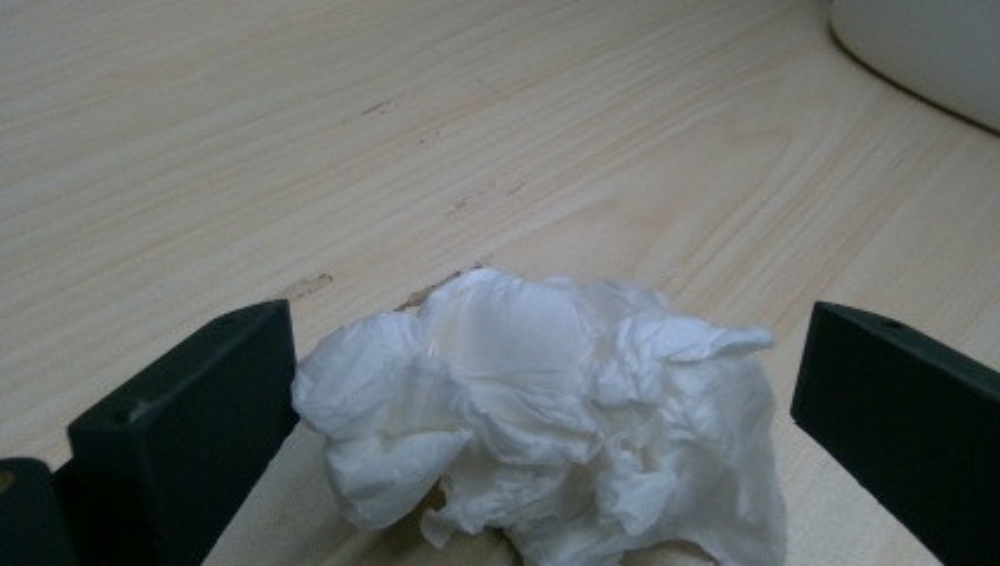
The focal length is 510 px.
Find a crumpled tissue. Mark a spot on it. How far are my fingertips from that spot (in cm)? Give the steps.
Where the fingertips would meet: pixel (543, 317), depth: about 11.4 cm
Crumpled tissue: pixel (548, 418), depth: about 8.4 cm
Ahead = object depth - fingertip depth = 8.4 - 11.4 = -3.0 cm
Right of the fingertips: about -0.2 cm
Down from the fingertips: about 1.5 cm
Distance = sqrt(ahead^2 + right^2 + down^2) = sqrt((-3.0)^2 + (-0.2)^2 + 1.5^2) = 3.4 cm
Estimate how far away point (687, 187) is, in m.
0.182
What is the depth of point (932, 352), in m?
0.067
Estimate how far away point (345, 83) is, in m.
0.203
